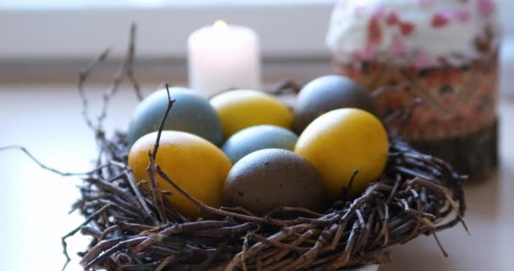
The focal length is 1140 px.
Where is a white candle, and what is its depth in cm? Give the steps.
Pixel: (223, 58)
Opposite edges: (188, 59), (259, 57)
Size in the image = sqrt((259 - 188)^2 + (59 - 57)^2) = 71 px
Real size: about 5.1 cm
Distance = focal length * real size / size in the image = 1140 * 5.1 / 71 = 81.9 cm
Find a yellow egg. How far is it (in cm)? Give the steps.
Pixel: (183, 168)
Opposite edges: (134, 143), (222, 188)
Size in the image = sqrt((222 - 134)^2 + (188 - 143)^2) = 99 px
Real size: about 5.3 cm
Distance = focal length * real size / size in the image = 1140 * 5.3 / 99 = 61.0 cm
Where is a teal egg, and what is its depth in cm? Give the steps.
Pixel: (177, 117)
Opposite edges: (133, 114), (218, 118)
Size in the image = sqrt((218 - 133)^2 + (118 - 114)^2) = 85 px
Real size: about 5.0 cm
Distance = focal length * real size / size in the image = 1140 * 5.0 / 85 = 67.1 cm
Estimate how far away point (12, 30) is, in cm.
105.7
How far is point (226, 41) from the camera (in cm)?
81.5
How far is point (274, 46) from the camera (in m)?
1.037
